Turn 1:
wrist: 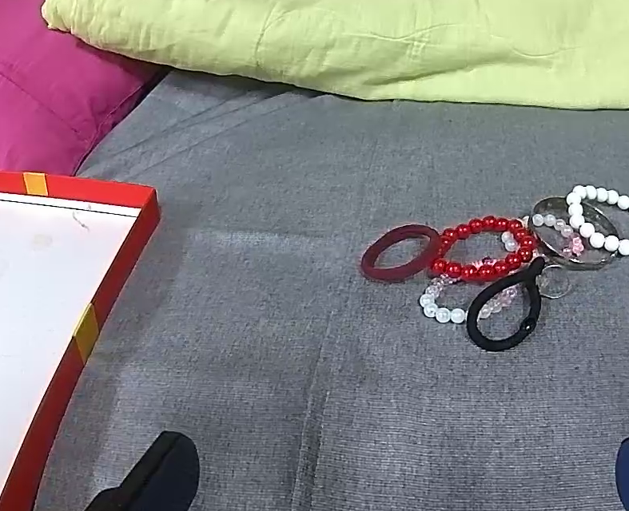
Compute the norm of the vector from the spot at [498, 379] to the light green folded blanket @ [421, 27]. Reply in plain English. Somewhere around 358 millimeters.
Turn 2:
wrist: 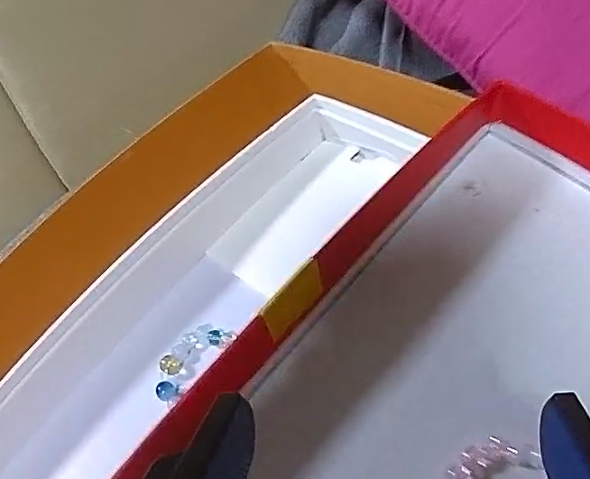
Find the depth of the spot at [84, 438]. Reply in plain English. Its depth is about 257 millimeters.
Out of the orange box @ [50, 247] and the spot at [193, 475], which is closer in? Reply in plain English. The spot at [193, 475] is nearer.
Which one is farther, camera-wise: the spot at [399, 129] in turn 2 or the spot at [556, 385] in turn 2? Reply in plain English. The more distant is the spot at [399, 129] in turn 2.
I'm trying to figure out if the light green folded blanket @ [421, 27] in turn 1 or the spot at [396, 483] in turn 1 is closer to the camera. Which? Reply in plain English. The spot at [396, 483] in turn 1, I think.
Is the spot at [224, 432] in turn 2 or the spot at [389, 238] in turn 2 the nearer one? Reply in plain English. I'd say the spot at [224, 432] in turn 2.
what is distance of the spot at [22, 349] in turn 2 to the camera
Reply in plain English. It's about 290 millimeters away.
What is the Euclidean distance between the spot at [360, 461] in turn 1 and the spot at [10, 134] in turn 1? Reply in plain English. My estimate is 476 millimeters.
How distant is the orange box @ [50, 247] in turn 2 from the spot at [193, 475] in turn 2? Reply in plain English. ~243 millimeters
